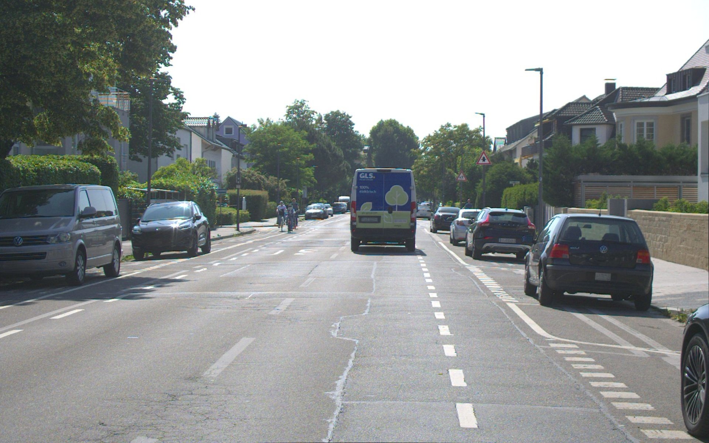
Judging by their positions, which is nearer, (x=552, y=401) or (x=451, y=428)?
(x=451, y=428)

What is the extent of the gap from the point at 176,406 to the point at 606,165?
4903 centimetres

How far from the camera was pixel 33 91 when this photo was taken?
101 feet

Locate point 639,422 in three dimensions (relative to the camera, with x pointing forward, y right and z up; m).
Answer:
(9.12, 2.07, -1.47)

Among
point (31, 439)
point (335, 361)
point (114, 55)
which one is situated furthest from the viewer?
point (114, 55)

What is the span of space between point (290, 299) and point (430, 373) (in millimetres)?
8304

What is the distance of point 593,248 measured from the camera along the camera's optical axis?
18.8 metres

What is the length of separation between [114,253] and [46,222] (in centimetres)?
222

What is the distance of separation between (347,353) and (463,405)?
306cm

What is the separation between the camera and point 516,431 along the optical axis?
334 inches

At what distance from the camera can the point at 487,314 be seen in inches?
680

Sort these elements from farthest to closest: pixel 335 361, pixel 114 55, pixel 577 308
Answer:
pixel 114 55, pixel 577 308, pixel 335 361

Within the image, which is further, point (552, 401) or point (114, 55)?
point (114, 55)

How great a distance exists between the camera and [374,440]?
8139 millimetres

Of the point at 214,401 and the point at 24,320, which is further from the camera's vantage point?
the point at 24,320

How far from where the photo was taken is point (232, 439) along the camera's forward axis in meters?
8.16

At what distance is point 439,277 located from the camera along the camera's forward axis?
1009 inches

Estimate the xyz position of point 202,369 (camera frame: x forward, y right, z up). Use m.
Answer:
(11.23, -1.33, -1.35)

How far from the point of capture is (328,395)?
392 inches

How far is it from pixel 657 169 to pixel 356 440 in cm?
4993

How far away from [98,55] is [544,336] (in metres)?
20.2

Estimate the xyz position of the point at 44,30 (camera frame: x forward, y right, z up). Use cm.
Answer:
(2650, -643, 388)

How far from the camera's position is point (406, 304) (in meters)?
18.7
